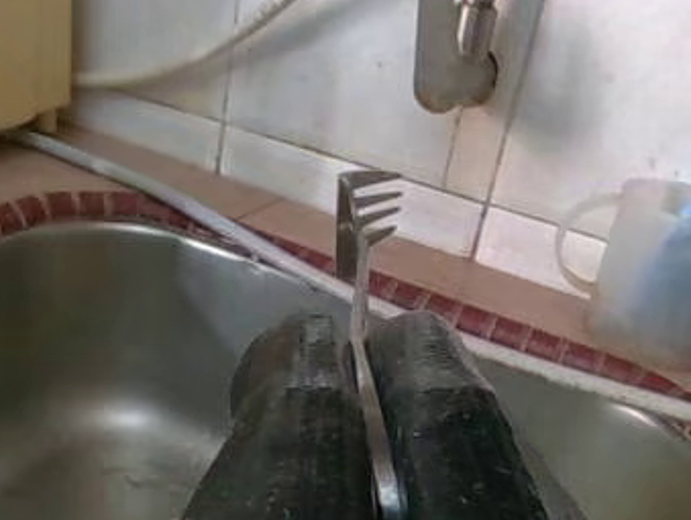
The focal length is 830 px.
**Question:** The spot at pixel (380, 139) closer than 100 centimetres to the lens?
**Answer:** yes

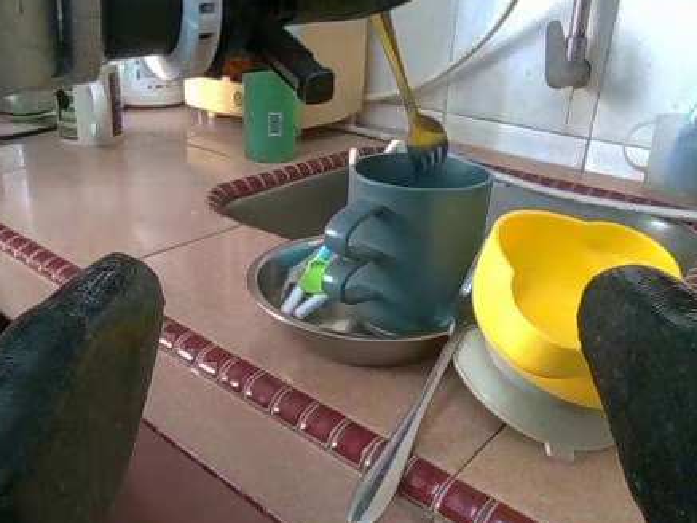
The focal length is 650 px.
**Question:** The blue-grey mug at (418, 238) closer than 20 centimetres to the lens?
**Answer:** no

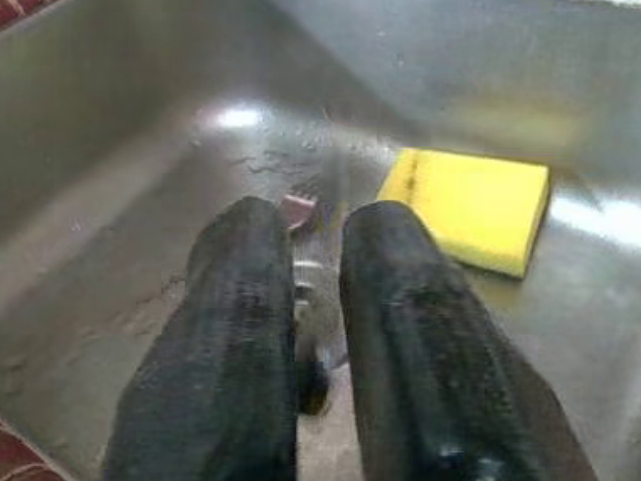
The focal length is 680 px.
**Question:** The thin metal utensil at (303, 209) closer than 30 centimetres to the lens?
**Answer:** no

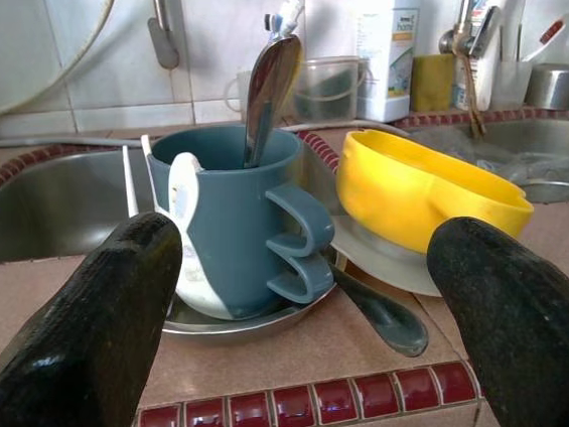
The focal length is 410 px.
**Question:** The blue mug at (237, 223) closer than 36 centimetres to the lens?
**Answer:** yes

